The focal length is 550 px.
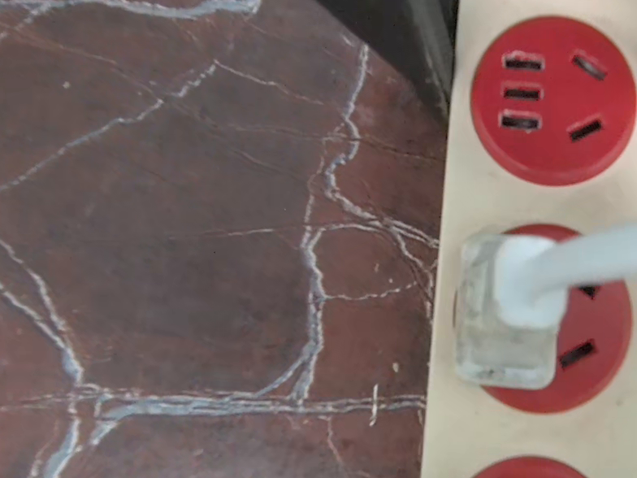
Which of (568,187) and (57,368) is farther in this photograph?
(57,368)

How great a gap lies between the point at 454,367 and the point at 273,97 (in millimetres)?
89

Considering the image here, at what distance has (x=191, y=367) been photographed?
0.150 meters

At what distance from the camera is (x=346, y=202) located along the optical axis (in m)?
0.151

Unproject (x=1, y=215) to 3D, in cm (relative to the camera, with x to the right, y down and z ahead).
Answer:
(-7.4, -0.5, 16.8)

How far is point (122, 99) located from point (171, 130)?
15 millimetres

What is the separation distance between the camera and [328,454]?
0.138 meters

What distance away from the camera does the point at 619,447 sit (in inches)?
3.60

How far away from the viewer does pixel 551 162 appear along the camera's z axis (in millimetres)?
103

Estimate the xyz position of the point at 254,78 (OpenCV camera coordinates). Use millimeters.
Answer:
(-14, -40, 163)

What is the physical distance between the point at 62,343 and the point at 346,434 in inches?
2.82

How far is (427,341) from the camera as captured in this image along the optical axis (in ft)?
0.456

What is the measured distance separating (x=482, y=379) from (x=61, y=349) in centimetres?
10.7

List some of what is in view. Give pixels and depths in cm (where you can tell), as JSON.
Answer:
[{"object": "clear plug", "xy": [502, 306]}, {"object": "cream power strip", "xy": [551, 196], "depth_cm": 10.4}]

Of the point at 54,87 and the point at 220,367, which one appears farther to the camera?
the point at 54,87

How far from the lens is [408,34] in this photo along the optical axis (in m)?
0.097

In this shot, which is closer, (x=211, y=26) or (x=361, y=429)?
(x=361, y=429)

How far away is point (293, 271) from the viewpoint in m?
0.150
